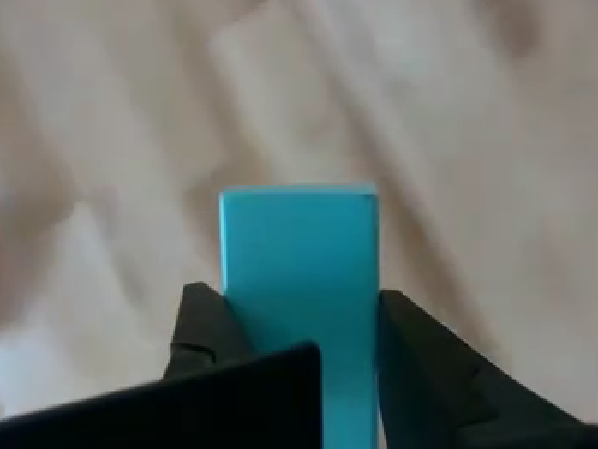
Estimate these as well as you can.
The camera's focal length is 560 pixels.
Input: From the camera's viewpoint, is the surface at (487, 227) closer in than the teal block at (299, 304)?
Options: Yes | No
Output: No
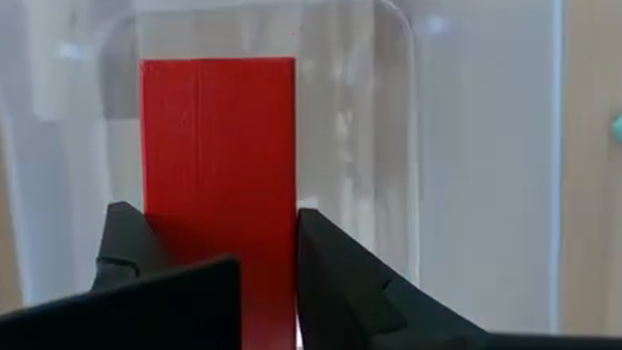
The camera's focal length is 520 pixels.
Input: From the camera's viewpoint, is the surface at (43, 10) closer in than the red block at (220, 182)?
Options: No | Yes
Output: No
